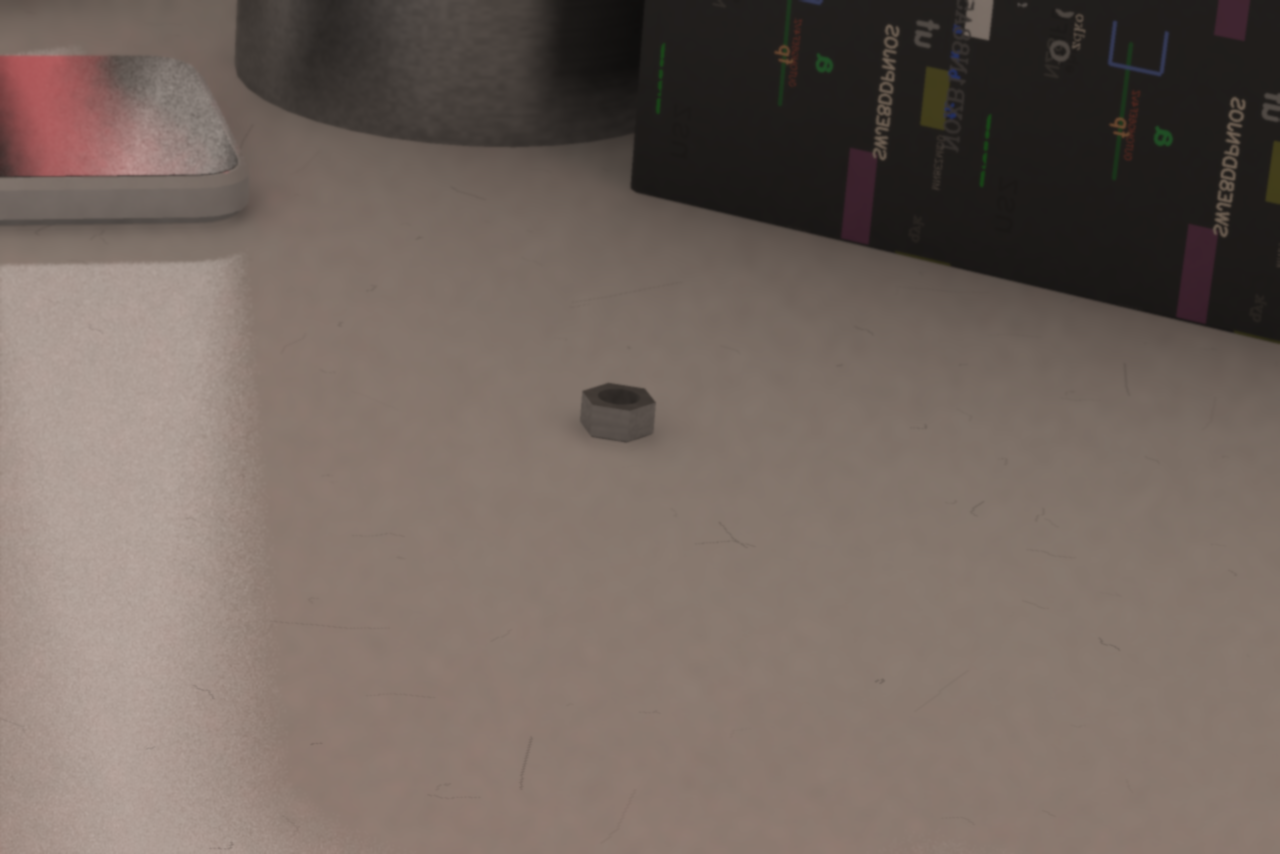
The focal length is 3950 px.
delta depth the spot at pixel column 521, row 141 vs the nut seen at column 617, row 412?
Behind the nut seen at column 617, row 412, at a greater camera distance, sits the spot at pixel column 521, row 141, by 5.0 inches.
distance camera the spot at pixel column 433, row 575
Seen from the camera, the spot at pixel column 433, row 575 lies at a depth of 20.6 inches.
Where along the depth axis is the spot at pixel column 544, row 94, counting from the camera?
The spot at pixel column 544, row 94 appears at a camera distance of 27.3 inches.
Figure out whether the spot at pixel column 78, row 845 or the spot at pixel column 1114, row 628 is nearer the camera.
For the spot at pixel column 1114, row 628 versus the spot at pixel column 78, row 845, closer to the camera is the spot at pixel column 78, row 845.
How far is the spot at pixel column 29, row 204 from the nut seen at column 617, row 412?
The 3D distance between the spot at pixel column 29, row 204 and the nut seen at column 617, row 412 comes to 4.8 inches.
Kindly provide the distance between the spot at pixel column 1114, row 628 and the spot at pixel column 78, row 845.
The actual distance between the spot at pixel column 1114, row 628 and the spot at pixel column 78, row 845 is close to 5.9 inches.
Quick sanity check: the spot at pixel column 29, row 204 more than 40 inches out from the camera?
no
